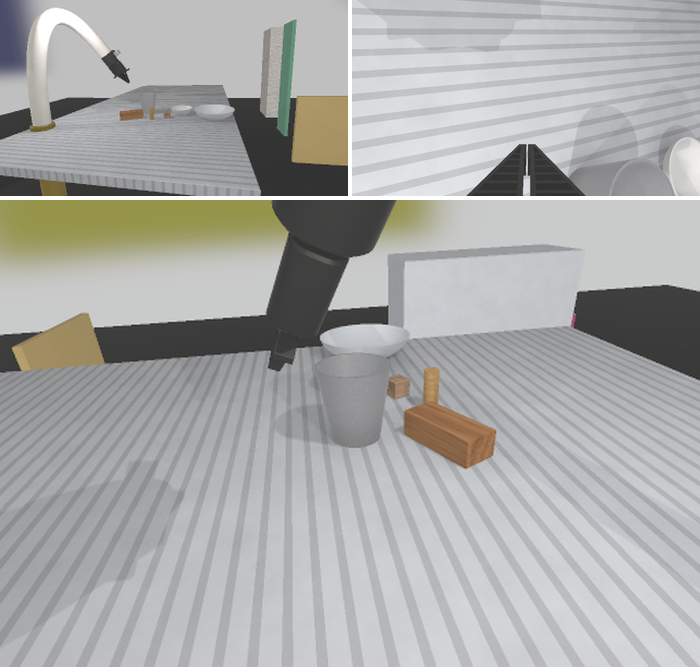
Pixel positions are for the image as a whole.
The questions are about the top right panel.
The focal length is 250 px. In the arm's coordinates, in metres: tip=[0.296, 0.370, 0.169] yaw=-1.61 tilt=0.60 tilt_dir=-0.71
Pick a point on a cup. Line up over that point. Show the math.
Cup: pixel (629, 186)
Going straight down, the gripper lands at: (475, 151)
Gap right in the picture ≈ 0.182 m
Gap up in the picture ≈ -0.040 m
Picture right, in the arm's axes = (cos(yaw), sin(yaw)) = (cos(-1.61), sin(-1.61)) = (-0.039, -0.999)
Picture up, in the arm's axes = (-sin(yaw), cos(yaw)) = (0.999, -0.039)
Move = gap right * picture right + gap up * picture up = 0.182 * (-0.039, -0.999) + (-0.040) * (0.999, -0.039) = (-0.047, -0.180) m
New position = tip + move = (0.296, 0.370) + (-0.047, -0.180) = (0.249, 0.190) m
Length of the move = sqrt((-0.047)^2 + (-0.180)^2) = 0.186 m
Lined up before moving (within 0.02 m)? 0.186 >= 0.02, so no
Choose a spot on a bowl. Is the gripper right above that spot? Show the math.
Bowl: pixel (691, 174)
Going straight down, the gripper lands at: (475, 151)
Gap right in the picture ≈ 0.357 m
Gap up in the picture ≈ -0.034 m
Picture right, in the arm's axes = (cos(yaw), sin(yaw)) = (cos(-1.61), sin(-1.61)) = (-0.039, -0.999)
Picture up, in the arm's axes = (-sin(yaw), cos(yaw)) = (0.999, -0.039)
Move = gap right * picture right + gap up * picture up = 0.357 * (-0.039, -0.999) + (-0.034) * (0.999, -0.039) = (-0.048, -0.355) m
New position = tip + move = (0.296, 0.370) + (-0.048, -0.355) = (0.248, 0.015) m
Length of the move = sqrt((-0.048)^2 + (-0.355)^2) = 0.358 m
Lined up (within 0.02 m)? 0.358 >= 0.02, so no
